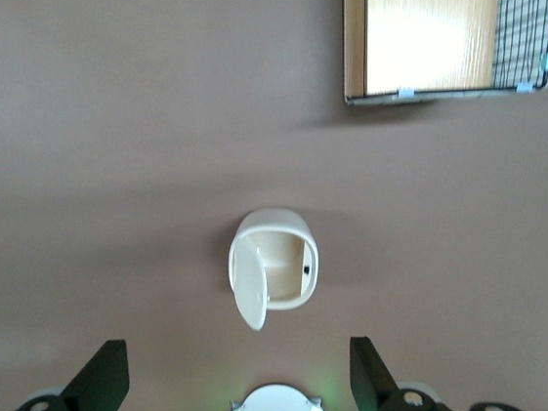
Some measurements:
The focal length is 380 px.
**How far apart are the lid at pixel column 249, row 286 and the point at column 362, row 26 in real space, point to point?
A: 0.387m
B: 1.032m
C: 0.632m**
A

**How far apart are the point at column 534, row 349 and the point at column 513, row 243 in real space, point to point?
A: 0.112m
B: 0.233m**
B

**How far apart are the point at column 37, row 334 and the point at column 384, row 21 in real space, point to point?
A: 0.827m
B: 1.372m**
A

**How far apart are the point at column 546, row 285 and the point at column 175, row 268 in real space, point to point?
A: 0.470m
B: 0.315m
C: 0.701m
D: 0.211m**
C

**quick q: the point at column 175, row 268 farther from cam than the point at column 362, row 26?
A: No
B: Yes**
B

**Which is nearest the camera out of the point at column 513, row 243 and the lid at pixel column 249, row 286?
A: the lid at pixel column 249, row 286
B: the point at column 513, row 243**
A

**Along the optical axis, what's the offset from the point at column 384, row 21 to the point at column 534, row 349?
A: 0.291m
B: 0.568m**
A

